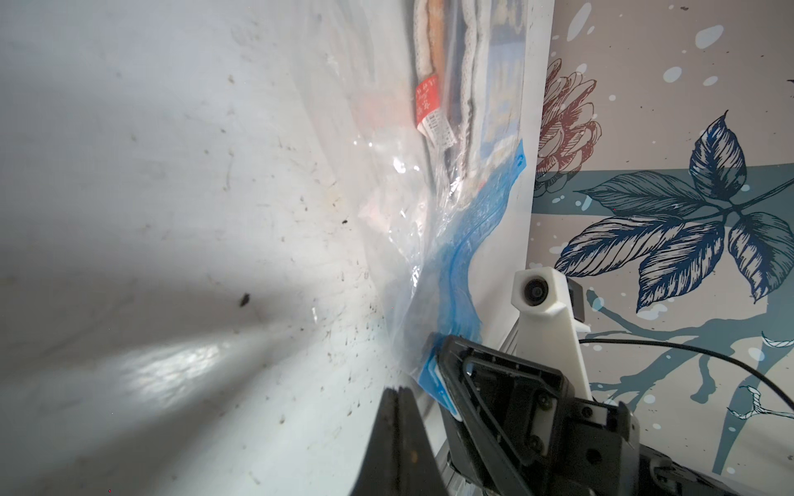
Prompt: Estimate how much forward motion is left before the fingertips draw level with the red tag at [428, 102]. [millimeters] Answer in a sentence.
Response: The along-axis distance from the fingertips to the red tag at [428, 102] works out to 111 millimeters.

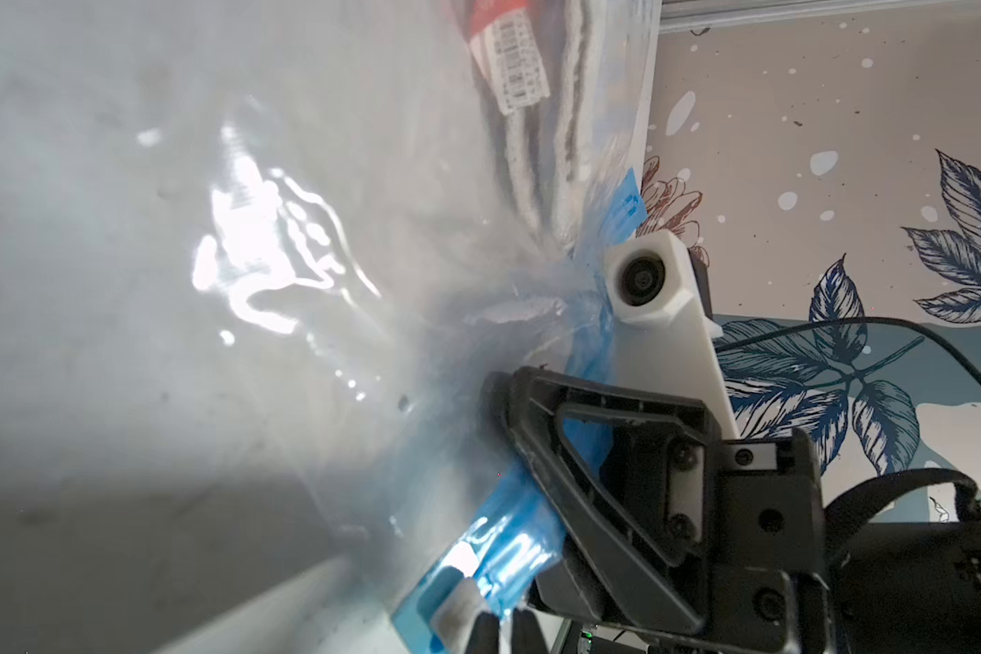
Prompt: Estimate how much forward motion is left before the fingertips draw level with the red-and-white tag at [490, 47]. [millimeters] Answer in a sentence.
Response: The along-axis distance from the fingertips to the red-and-white tag at [490, 47] works out to 70 millimeters.

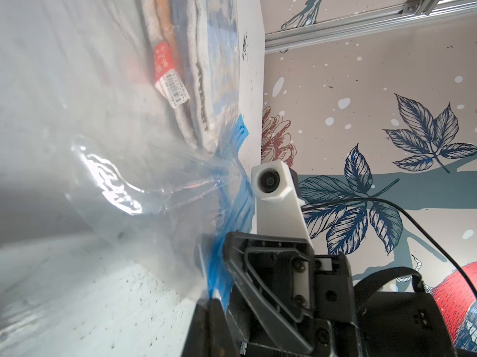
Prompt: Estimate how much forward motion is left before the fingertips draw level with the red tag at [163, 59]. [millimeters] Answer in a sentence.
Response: The along-axis distance from the fingertips to the red tag at [163, 59] works out to 92 millimeters.

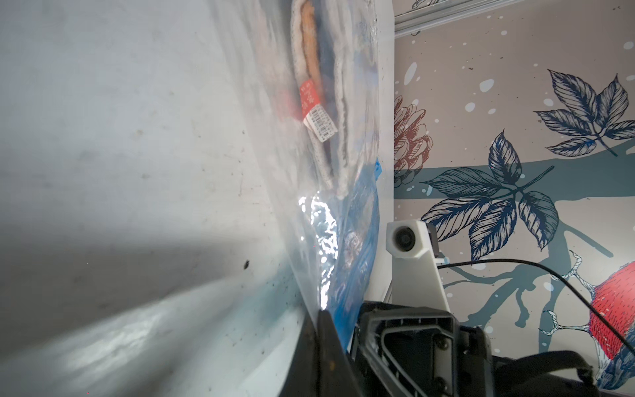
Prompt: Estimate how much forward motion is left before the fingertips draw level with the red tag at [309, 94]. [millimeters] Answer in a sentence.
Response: The along-axis distance from the fingertips to the red tag at [309, 94] works out to 88 millimeters.

